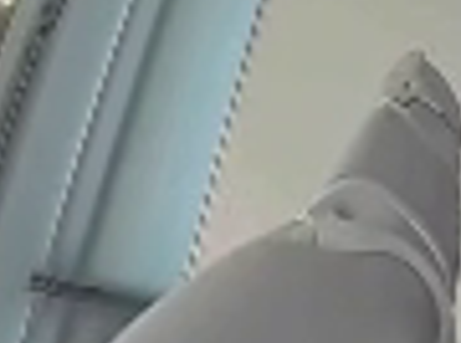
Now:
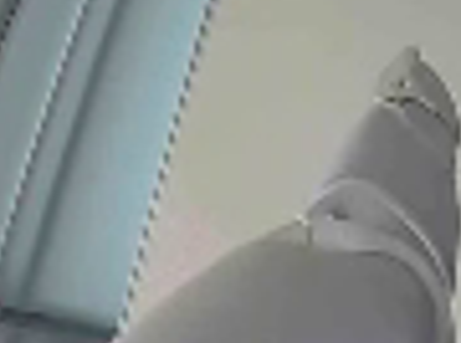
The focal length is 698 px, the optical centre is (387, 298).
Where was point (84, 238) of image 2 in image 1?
[140, 212]
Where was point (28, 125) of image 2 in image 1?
[83, 102]
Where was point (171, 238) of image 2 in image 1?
[230, 214]
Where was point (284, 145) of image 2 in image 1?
[343, 123]
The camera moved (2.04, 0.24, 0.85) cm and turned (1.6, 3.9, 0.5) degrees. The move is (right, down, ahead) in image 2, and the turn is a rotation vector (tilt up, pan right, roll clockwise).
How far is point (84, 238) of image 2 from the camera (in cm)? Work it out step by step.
In image 1: (140, 212)
Lens distortion: too large to triangulate
Depth by eye ≈ 193.0 cm
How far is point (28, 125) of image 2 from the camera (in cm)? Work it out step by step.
In image 1: (83, 102)
Lens distortion: too large to triangulate
Depth by eye ≈ 201.6 cm
